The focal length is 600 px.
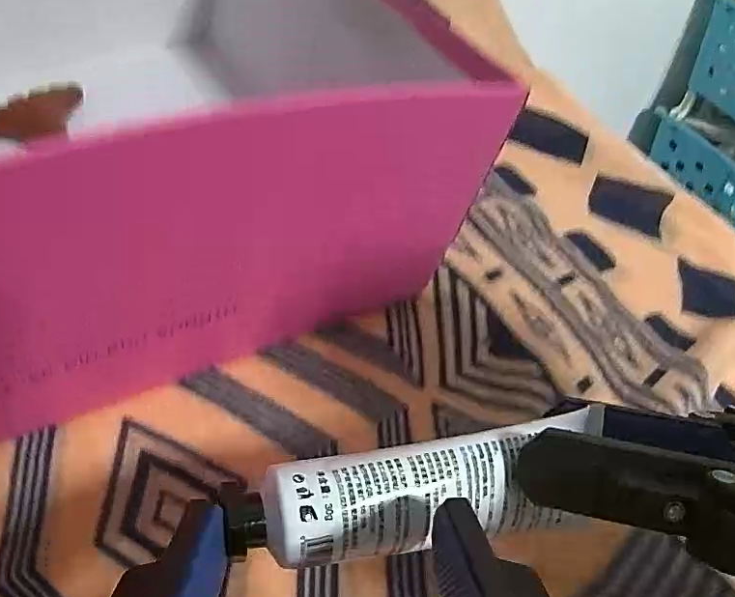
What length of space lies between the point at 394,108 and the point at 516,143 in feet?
0.818

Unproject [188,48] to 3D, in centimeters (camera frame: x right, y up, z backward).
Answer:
(-11.1, 16.3, -34.8)

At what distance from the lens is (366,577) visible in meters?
0.165

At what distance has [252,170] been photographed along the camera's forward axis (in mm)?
144

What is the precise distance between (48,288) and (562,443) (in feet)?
0.416

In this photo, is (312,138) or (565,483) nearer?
(565,483)

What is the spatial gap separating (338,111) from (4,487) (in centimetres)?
14.7

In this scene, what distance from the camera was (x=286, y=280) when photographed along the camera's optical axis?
0.189 meters

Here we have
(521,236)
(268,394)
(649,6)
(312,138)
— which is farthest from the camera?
(649,6)

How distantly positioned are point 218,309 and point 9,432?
7.8cm

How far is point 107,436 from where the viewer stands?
17.5 cm

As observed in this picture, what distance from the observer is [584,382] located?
0.243 meters

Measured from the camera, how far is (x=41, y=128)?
256mm

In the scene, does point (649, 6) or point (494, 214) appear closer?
point (494, 214)

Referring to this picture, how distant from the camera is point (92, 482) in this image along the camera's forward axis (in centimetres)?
16.2

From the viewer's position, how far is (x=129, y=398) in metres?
0.186

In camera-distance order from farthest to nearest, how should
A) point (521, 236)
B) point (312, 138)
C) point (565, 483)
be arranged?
1. point (521, 236)
2. point (312, 138)
3. point (565, 483)

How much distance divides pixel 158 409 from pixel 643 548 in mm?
183

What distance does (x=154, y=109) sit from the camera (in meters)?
0.295

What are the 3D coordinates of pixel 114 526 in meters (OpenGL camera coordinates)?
(-0.074, -0.066, -0.155)

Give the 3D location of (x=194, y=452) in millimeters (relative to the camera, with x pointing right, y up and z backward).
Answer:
(-55, -49, -179)

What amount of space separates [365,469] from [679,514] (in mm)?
70

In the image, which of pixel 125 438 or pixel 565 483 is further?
pixel 125 438
